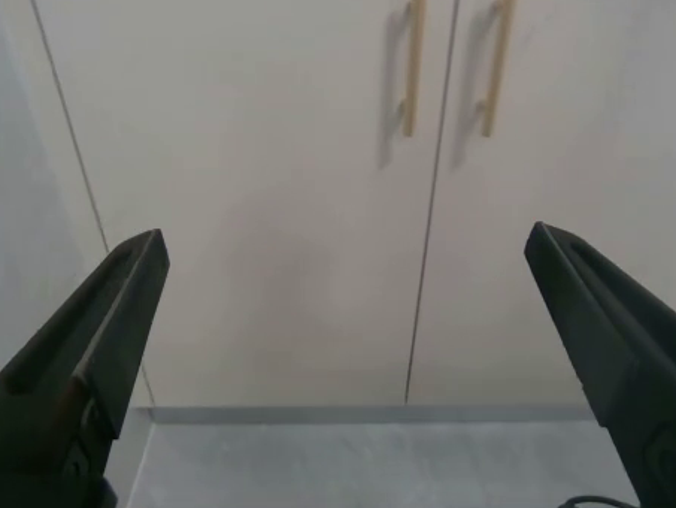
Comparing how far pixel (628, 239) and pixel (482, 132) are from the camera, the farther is pixel (628, 239).
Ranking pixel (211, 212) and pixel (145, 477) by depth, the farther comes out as pixel (145, 477).
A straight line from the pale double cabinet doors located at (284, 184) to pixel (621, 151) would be 39.2 centimeters long.
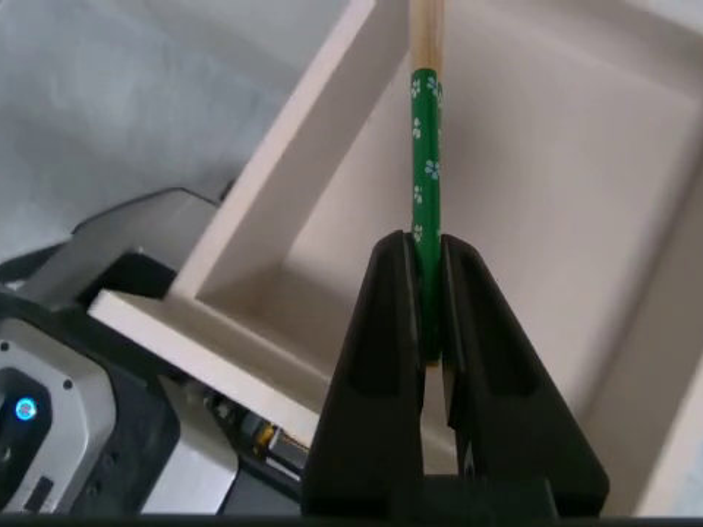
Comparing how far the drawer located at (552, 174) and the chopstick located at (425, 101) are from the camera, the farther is the drawer.
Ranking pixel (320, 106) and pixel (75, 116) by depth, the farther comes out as pixel (75, 116).
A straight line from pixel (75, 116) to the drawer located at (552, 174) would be 90.2 centimeters long.
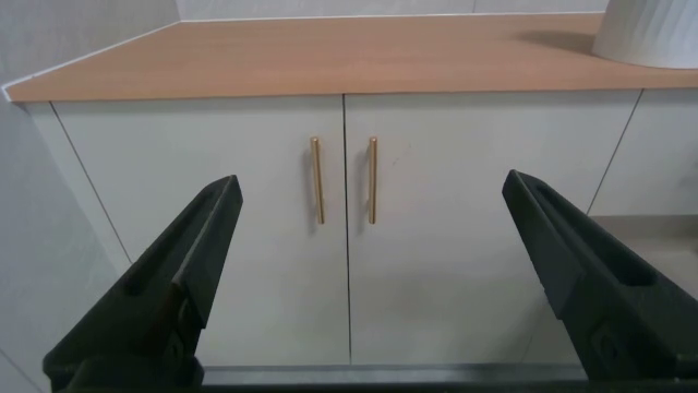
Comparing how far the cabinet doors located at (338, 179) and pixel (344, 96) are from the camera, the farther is the cabinet doors located at (338, 179).
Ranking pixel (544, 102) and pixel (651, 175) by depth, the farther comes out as pixel (651, 175).
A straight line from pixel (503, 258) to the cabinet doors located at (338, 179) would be 35.0 centimeters long.
